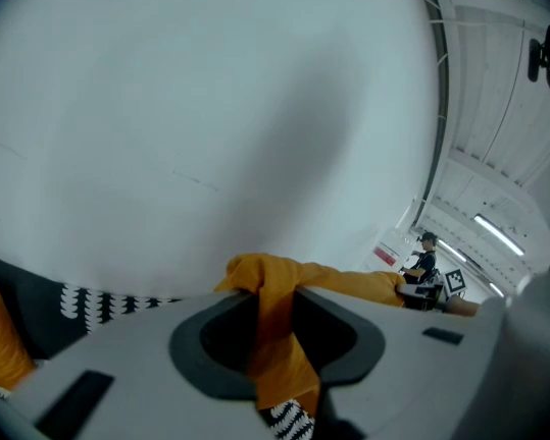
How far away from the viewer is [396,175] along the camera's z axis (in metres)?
0.870

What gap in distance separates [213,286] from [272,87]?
1.814 ft

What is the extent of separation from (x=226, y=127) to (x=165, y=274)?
368 mm

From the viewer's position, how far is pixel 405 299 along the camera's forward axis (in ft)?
1.037

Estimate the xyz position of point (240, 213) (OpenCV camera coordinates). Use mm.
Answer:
(-82, -16, 360)

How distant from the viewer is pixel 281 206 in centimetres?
42.2

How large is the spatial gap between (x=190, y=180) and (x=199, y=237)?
0.455 ft

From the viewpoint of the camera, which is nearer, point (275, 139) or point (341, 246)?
point (275, 139)

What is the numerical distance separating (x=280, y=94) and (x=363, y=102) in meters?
0.316

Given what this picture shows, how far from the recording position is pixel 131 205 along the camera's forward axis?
0.213 metres

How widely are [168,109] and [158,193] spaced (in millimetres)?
142

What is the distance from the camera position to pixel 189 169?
0.243 m

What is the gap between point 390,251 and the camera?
965 mm

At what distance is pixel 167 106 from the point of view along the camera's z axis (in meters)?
0.169

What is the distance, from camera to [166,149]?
8.03 inches

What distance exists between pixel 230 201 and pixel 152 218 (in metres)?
0.161

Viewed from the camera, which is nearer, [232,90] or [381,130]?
[232,90]

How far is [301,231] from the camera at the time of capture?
55.0cm

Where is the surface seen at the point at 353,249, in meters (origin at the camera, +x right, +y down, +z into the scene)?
(0.597, 0.224, 1.094)

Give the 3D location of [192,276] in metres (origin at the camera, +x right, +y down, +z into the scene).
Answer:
(-0.228, 0.159, 0.384)

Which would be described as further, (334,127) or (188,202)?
(334,127)

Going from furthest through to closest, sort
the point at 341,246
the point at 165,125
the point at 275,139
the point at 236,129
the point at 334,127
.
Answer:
1. the point at 341,246
2. the point at 334,127
3. the point at 275,139
4. the point at 236,129
5. the point at 165,125

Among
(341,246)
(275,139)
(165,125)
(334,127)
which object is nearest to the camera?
(165,125)
